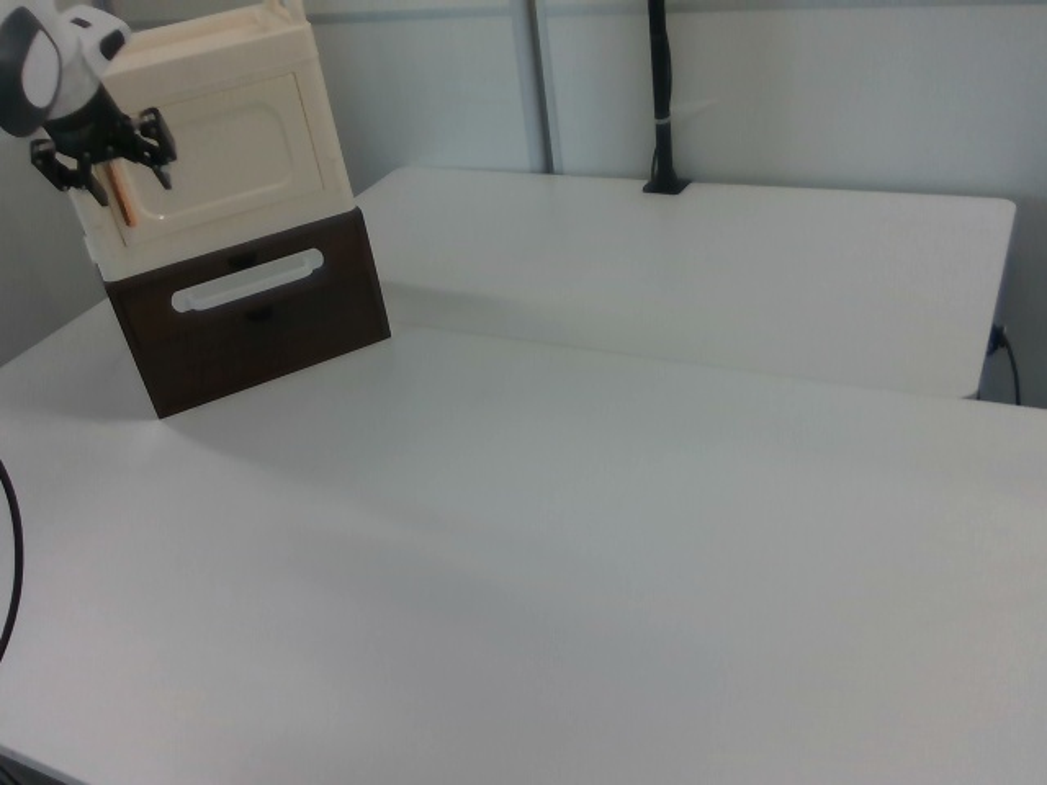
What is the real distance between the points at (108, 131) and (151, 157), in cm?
7.4
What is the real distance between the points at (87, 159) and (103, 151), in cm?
1.9
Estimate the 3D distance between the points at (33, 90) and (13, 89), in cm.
2.1
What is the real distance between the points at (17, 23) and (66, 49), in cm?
8.6
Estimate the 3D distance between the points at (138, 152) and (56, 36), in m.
0.178
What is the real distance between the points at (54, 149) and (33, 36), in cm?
22.7
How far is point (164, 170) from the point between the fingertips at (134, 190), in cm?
5.3
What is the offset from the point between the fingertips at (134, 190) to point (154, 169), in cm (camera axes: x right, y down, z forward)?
3.6, -1.7, -3.5
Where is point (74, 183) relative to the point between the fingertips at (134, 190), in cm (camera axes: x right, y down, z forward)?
-5.1, 0.2, -4.4
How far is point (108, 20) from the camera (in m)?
0.992
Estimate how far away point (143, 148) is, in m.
1.100
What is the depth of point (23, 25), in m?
0.856
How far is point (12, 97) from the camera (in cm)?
84.1
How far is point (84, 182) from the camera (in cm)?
110.7
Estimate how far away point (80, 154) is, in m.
1.060
